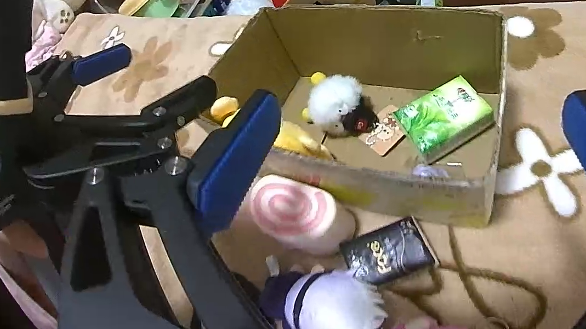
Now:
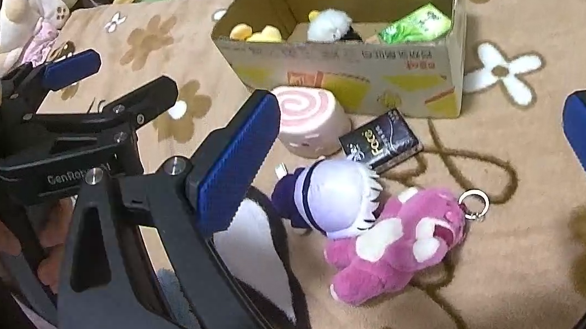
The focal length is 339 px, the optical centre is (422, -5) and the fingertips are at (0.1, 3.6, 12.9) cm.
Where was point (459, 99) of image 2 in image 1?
[489, 207]
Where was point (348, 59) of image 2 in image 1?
[355, 158]
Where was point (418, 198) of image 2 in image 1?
out of view
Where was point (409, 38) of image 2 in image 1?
[433, 127]
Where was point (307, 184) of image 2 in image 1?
[299, 305]
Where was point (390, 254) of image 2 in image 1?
out of view
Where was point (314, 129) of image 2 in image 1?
[309, 241]
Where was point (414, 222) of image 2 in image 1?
out of view
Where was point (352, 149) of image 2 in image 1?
[354, 262]
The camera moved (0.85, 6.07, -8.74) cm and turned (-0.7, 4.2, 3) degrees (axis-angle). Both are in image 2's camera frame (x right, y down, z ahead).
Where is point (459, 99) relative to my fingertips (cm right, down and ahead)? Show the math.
Match in image 1: (489, 207)
Lens distortion: too large to triangulate
Estimated depth ~ 30.4 cm
Right of the camera ~ 3.5 cm
Down from the camera ~ 9.7 cm
From the fingertips = (right, down, depth) - fingertips = (3.5, 9.7, 30.4) - (0.1, 3.6, 12.9) = (3.4, 6.1, 17.5) cm
Between the fingers? no
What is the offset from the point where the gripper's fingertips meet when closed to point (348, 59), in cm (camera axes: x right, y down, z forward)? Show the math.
Match in image 1: (355, 158)
Lens distortion: too large to triangulate
Estimated depth ~ 27.3 cm
Right of the camera ~ -6.1 cm
Down from the camera ~ 5.3 cm
From the fingertips = (right, down, depth) - fingertips = (-6.1, 5.3, 27.3) - (0.1, 3.6, 12.9) = (-6.2, 1.7, 14.4) cm
Between the fingers? no
